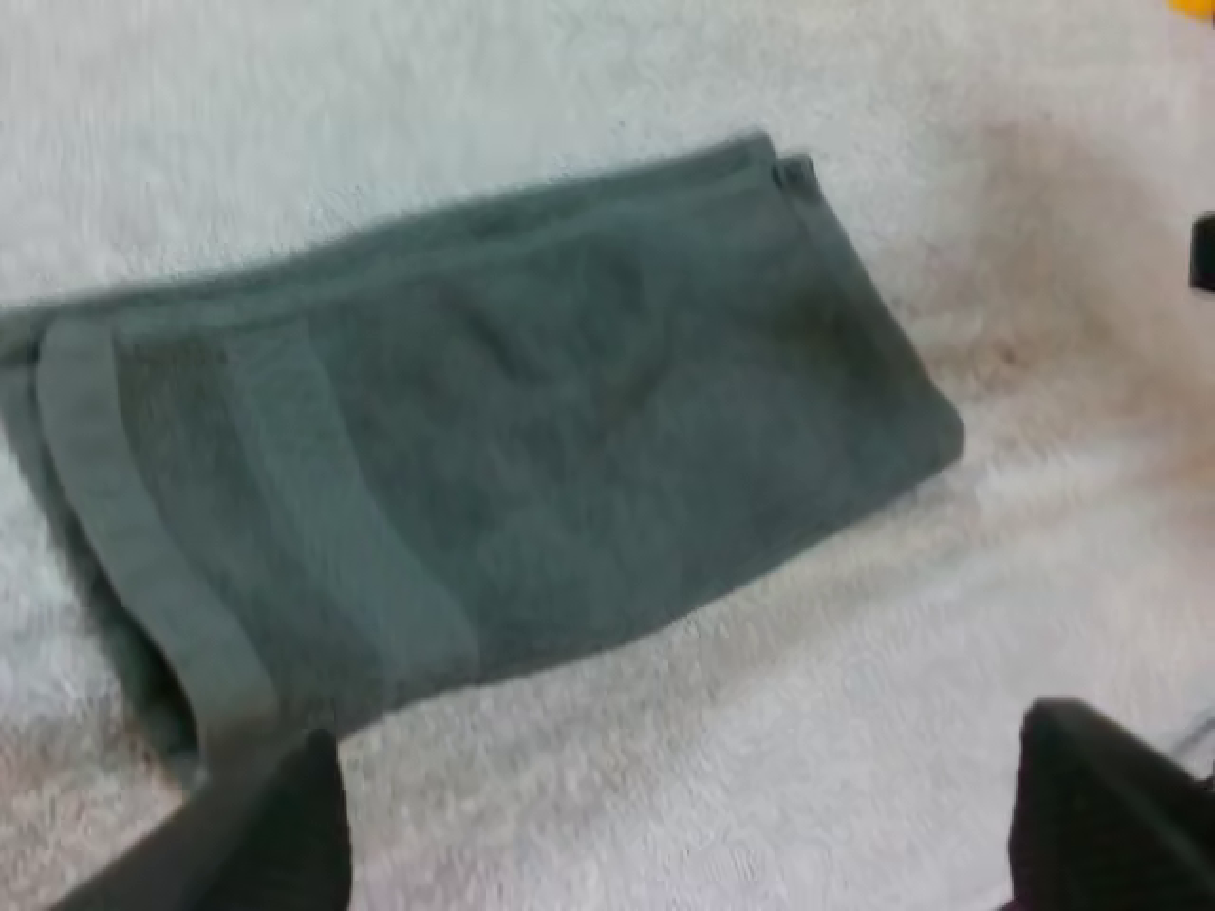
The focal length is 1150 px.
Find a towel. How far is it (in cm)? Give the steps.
Position in the image: (496, 458)
Edges: (429, 214), (542, 667)
Size in pixels = √((542 − 429)² + (667 − 214)²) = 467 px
Actual size ≈ 14.8 cm
Depth = focal length × actual size / size in pixels = 1150 × 14.8 / 467 = 36.4 cm
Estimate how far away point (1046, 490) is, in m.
0.485
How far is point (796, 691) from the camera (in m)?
0.396
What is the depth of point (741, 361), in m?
0.418
